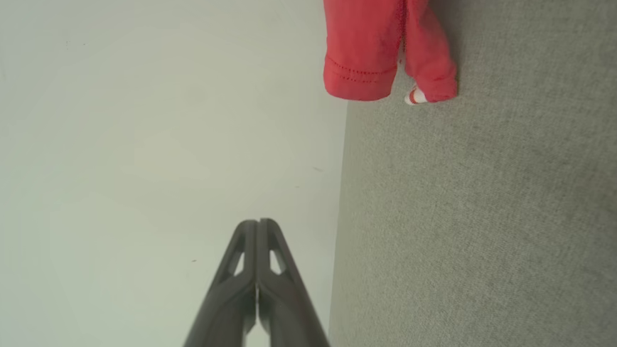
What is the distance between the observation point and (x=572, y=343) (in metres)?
0.152

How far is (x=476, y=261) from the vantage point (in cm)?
21.3

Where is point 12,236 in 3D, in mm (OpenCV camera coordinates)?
(-521, 106, 546)

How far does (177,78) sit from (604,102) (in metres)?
0.539

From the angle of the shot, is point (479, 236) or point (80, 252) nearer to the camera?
point (479, 236)

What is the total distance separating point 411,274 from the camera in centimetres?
28.5

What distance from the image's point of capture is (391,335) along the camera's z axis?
0.312 metres

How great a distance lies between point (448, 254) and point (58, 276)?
0.672 meters

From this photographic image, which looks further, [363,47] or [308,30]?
[308,30]

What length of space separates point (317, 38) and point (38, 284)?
657 millimetres

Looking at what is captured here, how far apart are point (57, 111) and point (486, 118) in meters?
0.599

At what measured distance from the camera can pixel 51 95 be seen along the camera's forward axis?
528 millimetres

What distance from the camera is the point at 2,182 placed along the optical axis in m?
0.524

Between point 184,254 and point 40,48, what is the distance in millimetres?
402

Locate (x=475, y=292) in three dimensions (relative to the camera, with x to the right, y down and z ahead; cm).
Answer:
(9.9, 7.1, 21.0)

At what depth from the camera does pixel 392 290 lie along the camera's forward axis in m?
0.318

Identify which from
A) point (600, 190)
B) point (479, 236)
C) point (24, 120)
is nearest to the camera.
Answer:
point (600, 190)

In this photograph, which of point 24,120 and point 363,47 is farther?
point 24,120

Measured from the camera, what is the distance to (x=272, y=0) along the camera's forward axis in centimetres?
55.8

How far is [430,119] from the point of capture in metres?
0.275

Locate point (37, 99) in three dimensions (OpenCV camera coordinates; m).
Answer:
(-0.429, -0.119, 0.523)

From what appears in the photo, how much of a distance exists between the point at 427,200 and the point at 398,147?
69 millimetres

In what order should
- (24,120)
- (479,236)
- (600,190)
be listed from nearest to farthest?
(600,190), (479,236), (24,120)
